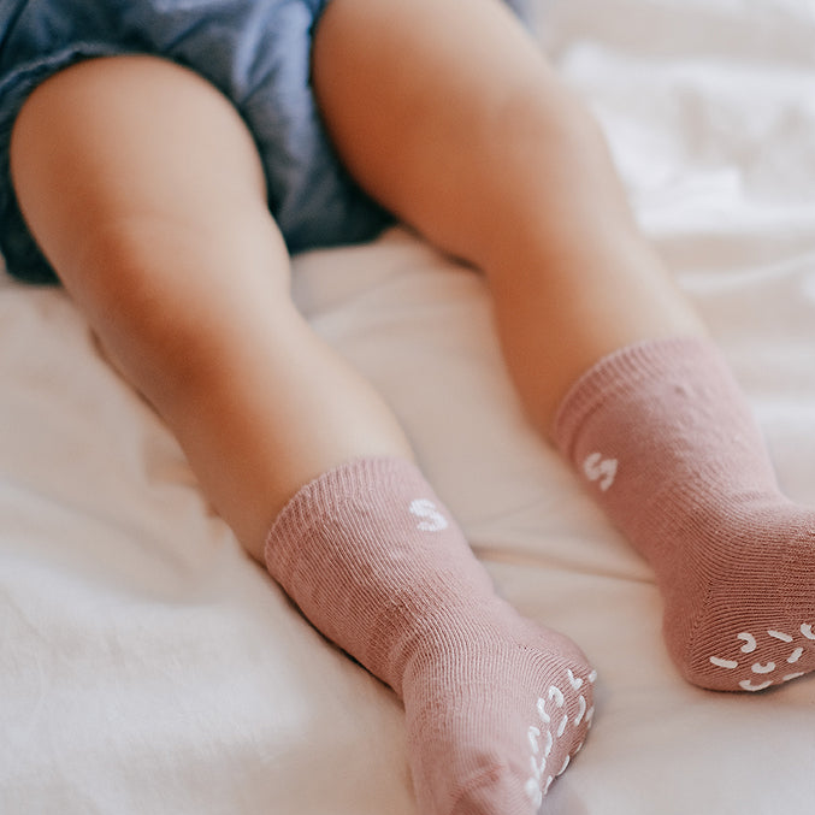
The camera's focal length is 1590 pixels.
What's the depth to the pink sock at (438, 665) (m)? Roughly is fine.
About 0.56 m.
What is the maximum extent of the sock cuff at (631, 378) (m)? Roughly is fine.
About 0.07 m.
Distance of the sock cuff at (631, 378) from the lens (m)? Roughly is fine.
About 0.62 m.
